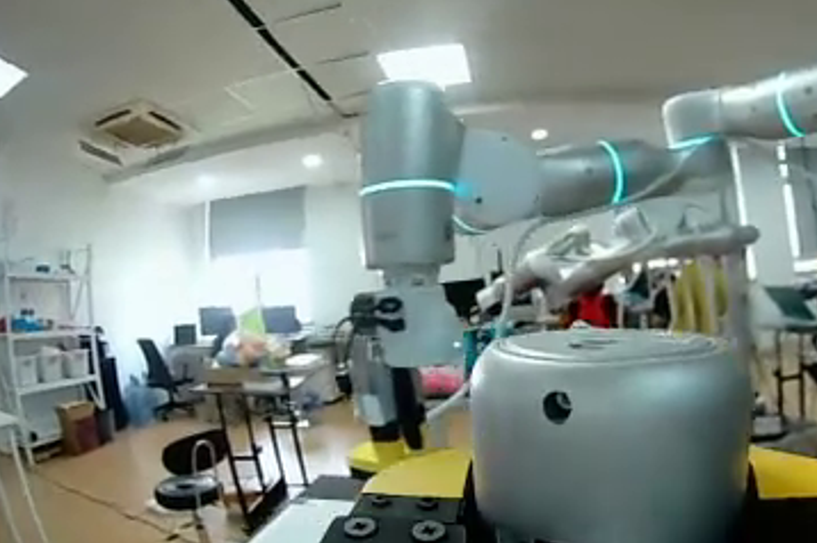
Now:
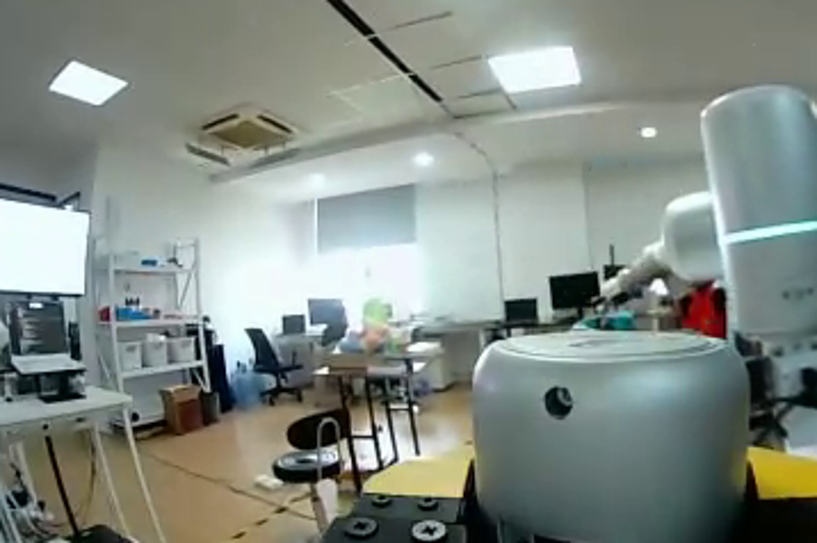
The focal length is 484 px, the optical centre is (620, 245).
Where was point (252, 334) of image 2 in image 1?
[144, 345]
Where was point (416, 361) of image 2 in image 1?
[293, 376]
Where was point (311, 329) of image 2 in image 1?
[202, 340]
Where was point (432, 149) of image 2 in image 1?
[321, 149]
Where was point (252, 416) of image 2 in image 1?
[146, 434]
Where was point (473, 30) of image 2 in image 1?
[364, 23]
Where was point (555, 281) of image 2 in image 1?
[448, 288]
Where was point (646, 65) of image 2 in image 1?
[538, 65]
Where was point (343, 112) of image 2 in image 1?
[232, 109]
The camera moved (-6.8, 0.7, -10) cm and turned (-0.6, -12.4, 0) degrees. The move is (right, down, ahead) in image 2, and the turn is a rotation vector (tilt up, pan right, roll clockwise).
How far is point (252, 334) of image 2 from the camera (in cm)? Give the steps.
Same point in image 1: (144, 345)
Lens distortion: too large to triangulate
Depth by eye: about 389.9 cm
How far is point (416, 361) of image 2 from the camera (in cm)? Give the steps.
Same point in image 1: (293, 376)
Lens distortion: too large to triangulate
Depth by eye: about 223.3 cm
